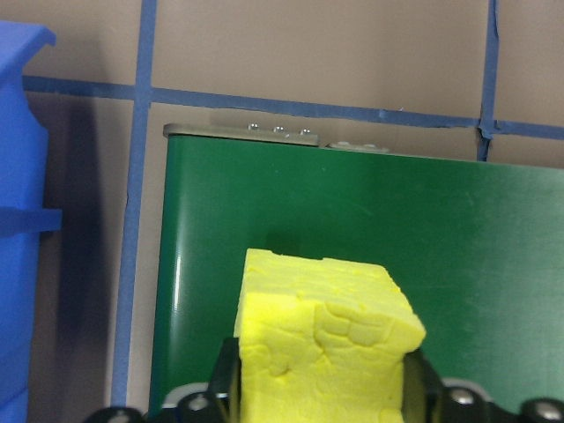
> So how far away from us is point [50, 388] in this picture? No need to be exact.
Roughly 27 centimeters.
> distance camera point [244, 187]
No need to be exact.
Roughly 21 centimeters.
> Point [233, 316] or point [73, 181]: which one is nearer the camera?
Point [233, 316].
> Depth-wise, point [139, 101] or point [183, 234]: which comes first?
Point [183, 234].
